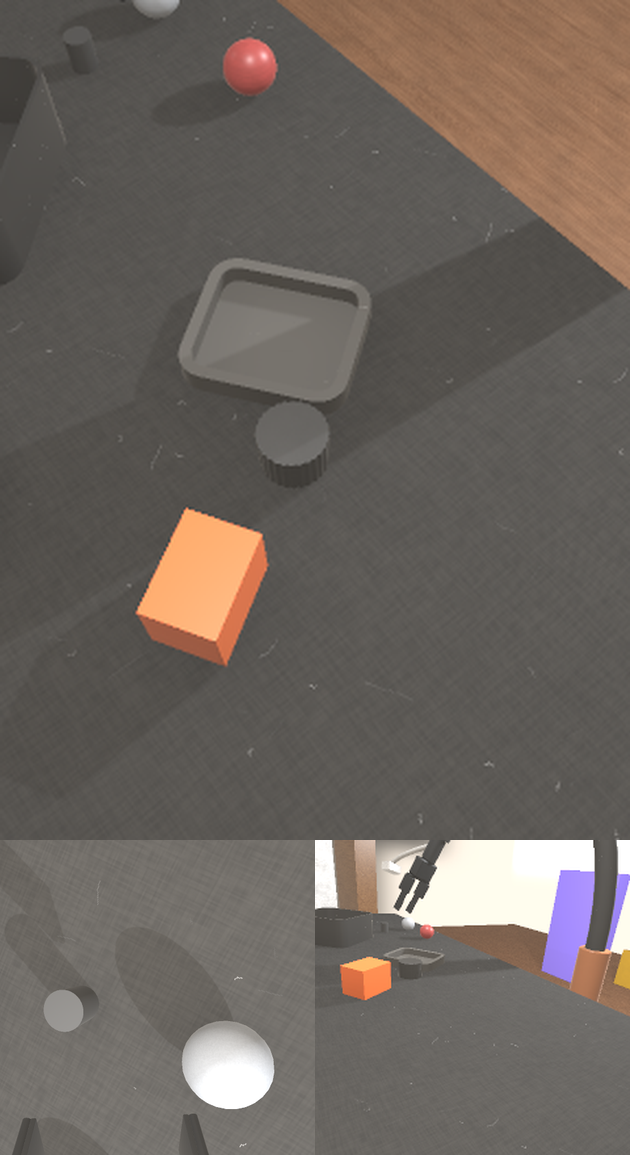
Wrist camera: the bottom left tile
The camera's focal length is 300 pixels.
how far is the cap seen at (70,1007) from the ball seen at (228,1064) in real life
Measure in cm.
About 7.8 cm, straight-line.
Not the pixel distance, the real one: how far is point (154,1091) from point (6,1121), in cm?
About 10.5 cm, straight-line.
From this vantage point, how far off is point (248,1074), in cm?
About 13.0 cm from the camera.
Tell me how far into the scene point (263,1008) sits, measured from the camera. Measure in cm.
Its depth is about 16.6 cm.
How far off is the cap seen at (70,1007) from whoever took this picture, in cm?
Looks like 14.5 cm.
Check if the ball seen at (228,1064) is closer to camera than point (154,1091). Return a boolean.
True
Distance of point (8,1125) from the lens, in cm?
Depth: 18.8 cm.
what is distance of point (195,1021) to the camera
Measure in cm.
Maybe 17.0 cm.
